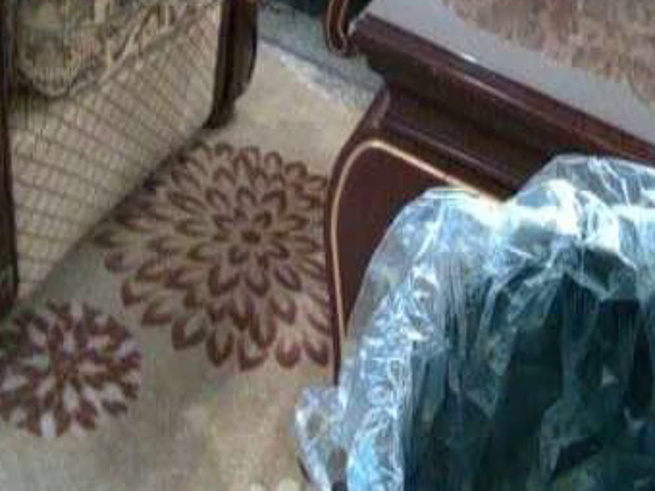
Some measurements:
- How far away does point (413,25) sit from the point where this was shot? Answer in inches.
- 24.4 inches
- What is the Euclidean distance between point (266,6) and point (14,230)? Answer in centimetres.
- 135.2 centimetres
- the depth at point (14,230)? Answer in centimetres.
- 85.3 centimetres
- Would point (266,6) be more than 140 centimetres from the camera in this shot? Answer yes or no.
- yes
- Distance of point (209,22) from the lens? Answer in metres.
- 1.230 metres
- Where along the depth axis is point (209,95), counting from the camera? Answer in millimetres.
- 1327 millimetres
